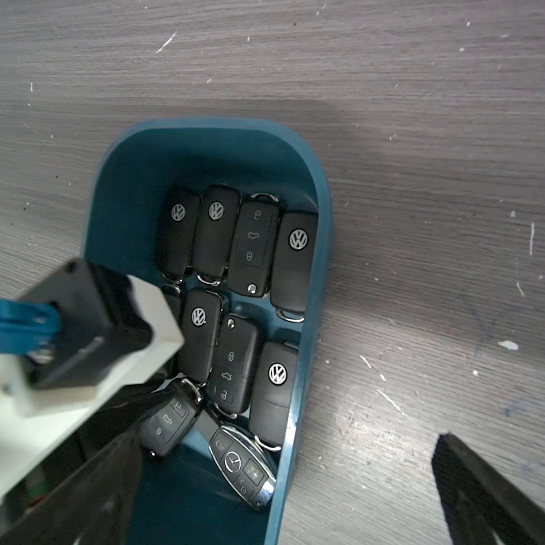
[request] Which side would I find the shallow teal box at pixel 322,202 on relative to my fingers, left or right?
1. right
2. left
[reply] 1. right
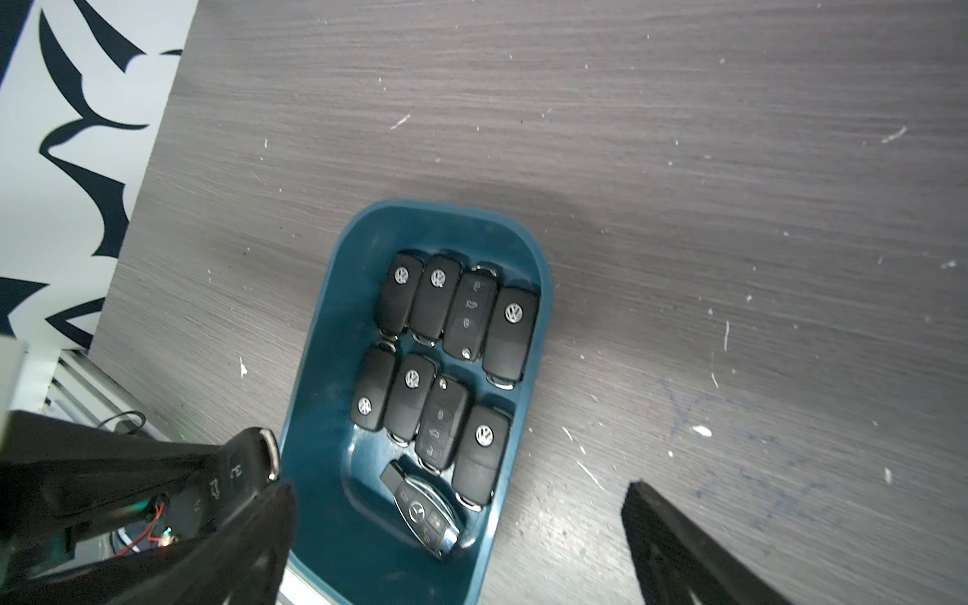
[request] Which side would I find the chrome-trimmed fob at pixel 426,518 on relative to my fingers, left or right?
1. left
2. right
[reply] 1. left
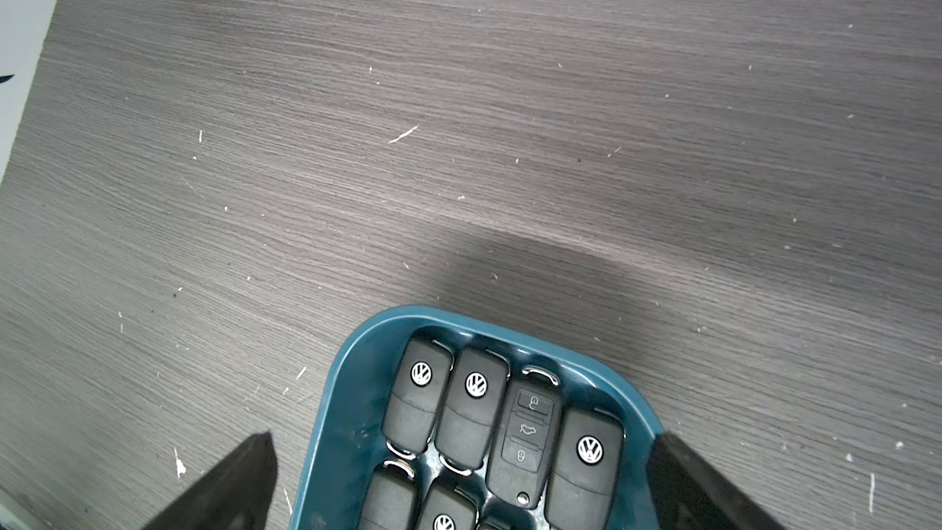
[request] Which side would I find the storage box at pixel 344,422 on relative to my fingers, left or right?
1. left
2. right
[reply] 1. left
